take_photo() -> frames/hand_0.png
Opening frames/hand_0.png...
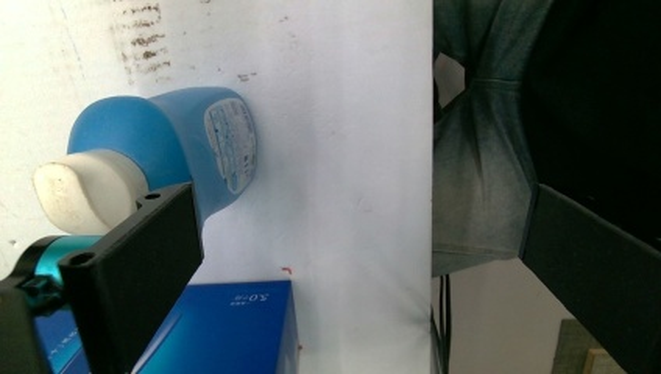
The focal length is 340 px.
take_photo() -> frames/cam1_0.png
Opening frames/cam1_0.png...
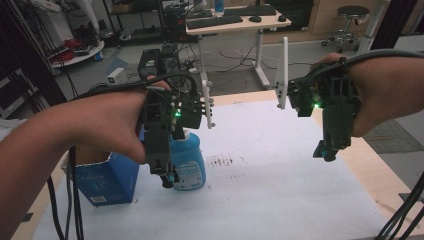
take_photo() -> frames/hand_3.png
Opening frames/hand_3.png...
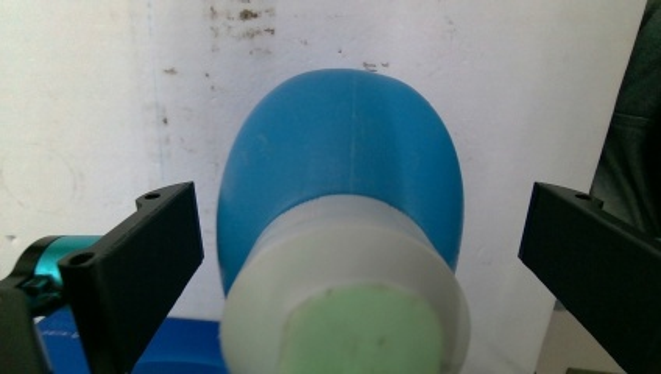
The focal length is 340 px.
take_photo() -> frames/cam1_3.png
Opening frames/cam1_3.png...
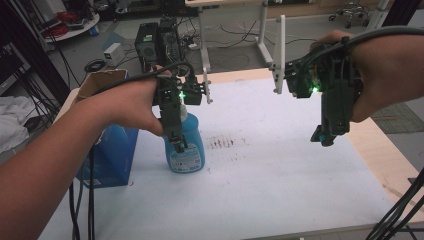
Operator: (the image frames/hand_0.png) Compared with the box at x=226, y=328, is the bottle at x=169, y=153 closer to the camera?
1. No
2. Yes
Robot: 2.
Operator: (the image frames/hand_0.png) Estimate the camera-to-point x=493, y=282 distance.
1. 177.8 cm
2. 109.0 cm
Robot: 2.
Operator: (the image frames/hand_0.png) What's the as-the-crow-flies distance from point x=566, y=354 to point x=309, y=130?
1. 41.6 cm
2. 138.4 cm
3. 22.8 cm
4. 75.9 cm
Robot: 2.
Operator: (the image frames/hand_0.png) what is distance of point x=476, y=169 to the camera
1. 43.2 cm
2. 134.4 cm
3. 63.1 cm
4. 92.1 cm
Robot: 1.
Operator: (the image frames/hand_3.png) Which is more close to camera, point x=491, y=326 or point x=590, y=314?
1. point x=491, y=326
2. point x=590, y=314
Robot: 2.
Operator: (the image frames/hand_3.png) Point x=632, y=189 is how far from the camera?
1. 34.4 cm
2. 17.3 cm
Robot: 1.
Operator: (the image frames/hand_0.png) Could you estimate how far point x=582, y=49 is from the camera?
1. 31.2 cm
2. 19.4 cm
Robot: 1.
